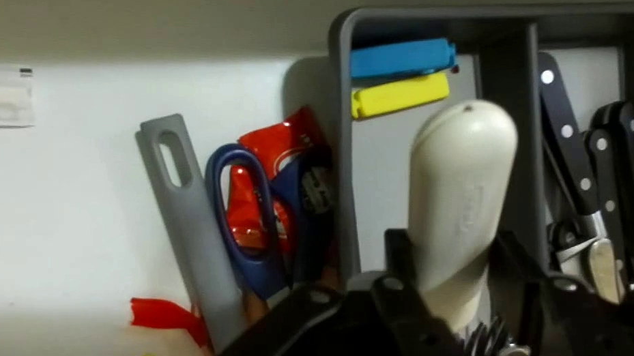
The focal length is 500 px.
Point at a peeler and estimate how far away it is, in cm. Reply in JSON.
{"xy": [460, 181], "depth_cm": 14.1}
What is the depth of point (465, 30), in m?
0.255
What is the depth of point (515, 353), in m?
0.296
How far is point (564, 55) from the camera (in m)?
0.309
